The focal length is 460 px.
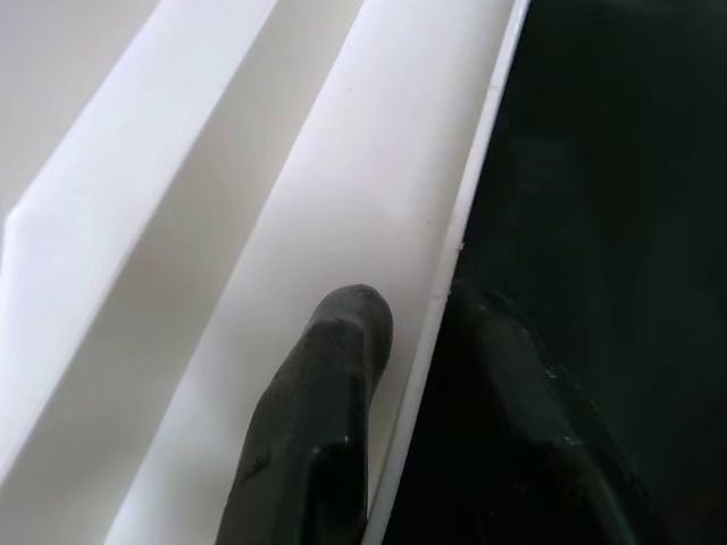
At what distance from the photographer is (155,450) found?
11.8 cm

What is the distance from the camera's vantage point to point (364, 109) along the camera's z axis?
15.5 cm

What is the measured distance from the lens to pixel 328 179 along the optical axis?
0.478 feet

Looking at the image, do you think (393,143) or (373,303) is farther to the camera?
(393,143)

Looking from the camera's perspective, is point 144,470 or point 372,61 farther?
point 372,61

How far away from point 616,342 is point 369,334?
65 millimetres

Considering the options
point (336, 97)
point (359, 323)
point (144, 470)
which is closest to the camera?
point (359, 323)

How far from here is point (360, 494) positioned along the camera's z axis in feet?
0.205

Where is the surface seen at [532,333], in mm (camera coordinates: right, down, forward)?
(27, 10, 75)

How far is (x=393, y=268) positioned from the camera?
129mm

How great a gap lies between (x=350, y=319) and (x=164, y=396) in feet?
0.234

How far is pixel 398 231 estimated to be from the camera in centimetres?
13.4

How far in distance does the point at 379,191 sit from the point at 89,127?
0.110 m

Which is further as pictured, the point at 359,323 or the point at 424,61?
the point at 424,61

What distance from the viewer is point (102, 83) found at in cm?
17.6

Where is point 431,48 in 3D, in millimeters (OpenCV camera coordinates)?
(22, -79, 162)

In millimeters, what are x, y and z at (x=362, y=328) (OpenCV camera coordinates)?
(-1, 9, 73)

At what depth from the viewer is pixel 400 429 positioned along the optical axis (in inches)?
3.04

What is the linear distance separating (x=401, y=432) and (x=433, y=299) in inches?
0.90

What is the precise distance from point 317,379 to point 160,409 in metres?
0.075

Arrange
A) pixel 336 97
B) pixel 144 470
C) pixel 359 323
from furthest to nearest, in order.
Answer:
1. pixel 336 97
2. pixel 144 470
3. pixel 359 323

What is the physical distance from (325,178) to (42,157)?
103 mm

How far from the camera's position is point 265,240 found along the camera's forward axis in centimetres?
14.0
